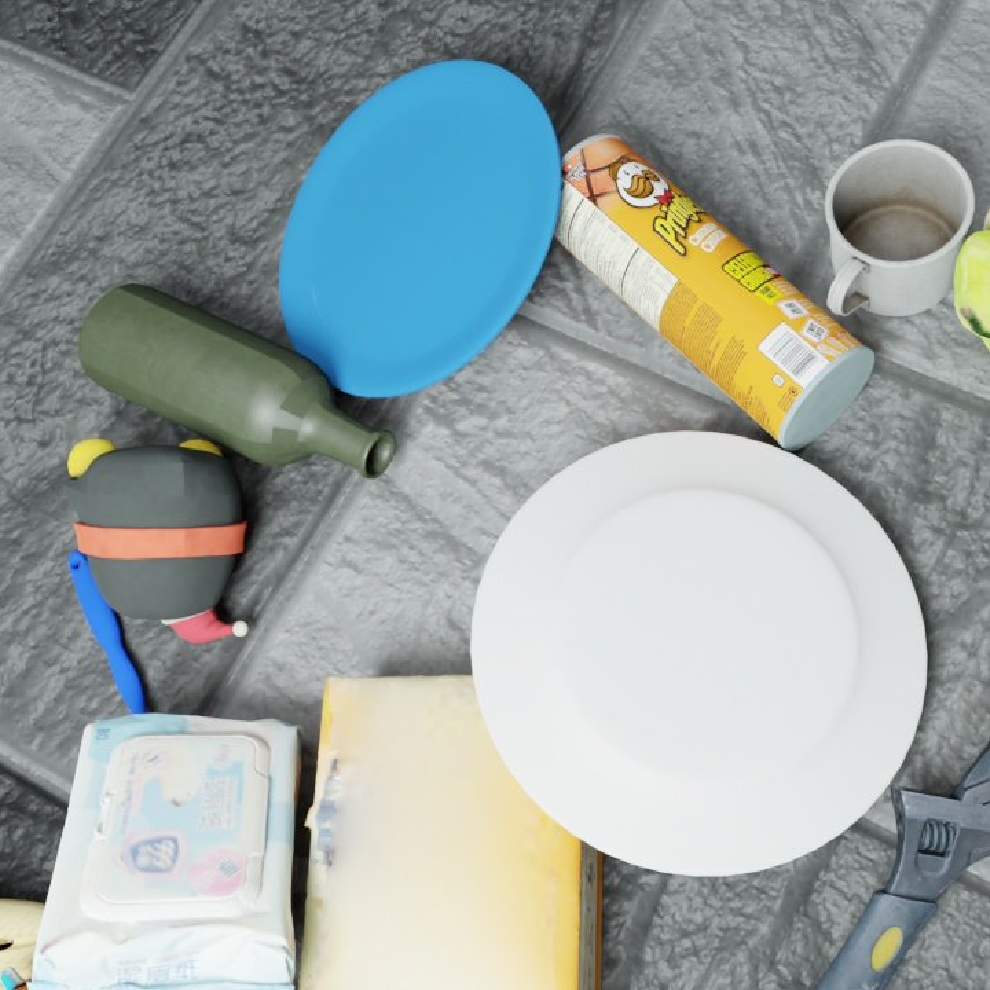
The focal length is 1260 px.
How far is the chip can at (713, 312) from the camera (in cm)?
75.3
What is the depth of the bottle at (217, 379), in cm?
77.6
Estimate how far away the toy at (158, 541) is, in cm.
74.1
